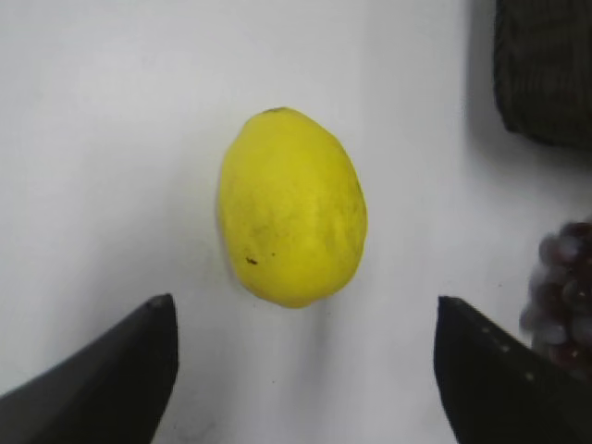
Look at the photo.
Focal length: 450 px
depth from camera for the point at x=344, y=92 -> Roughly 211 mm.
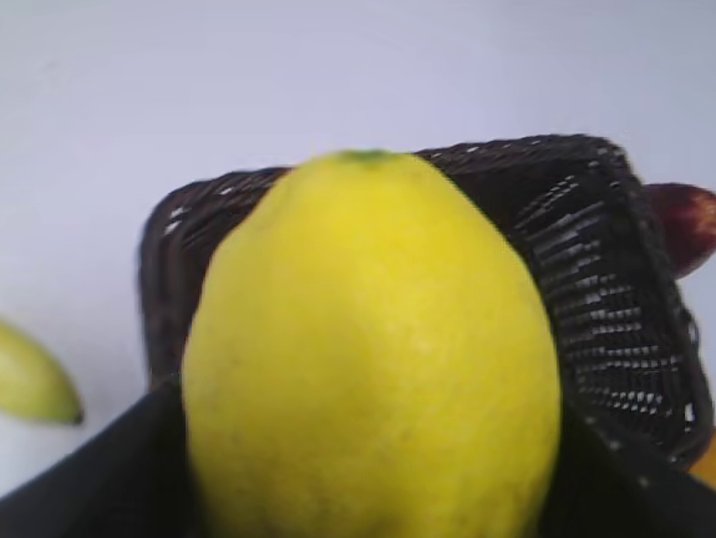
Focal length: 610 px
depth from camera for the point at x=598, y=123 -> Roughly 494 mm.
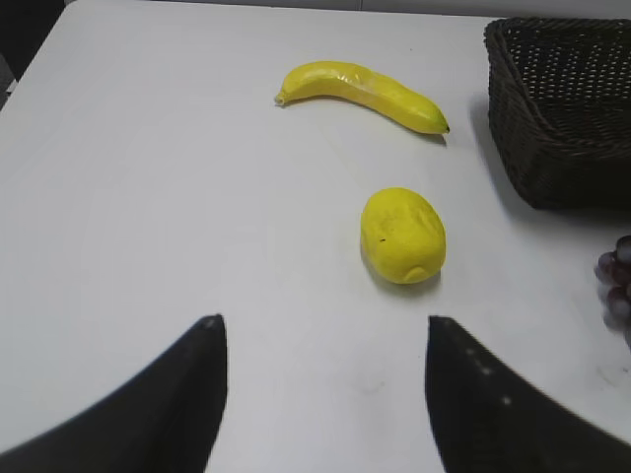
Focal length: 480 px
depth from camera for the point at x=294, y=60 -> Roughly 597 mm.
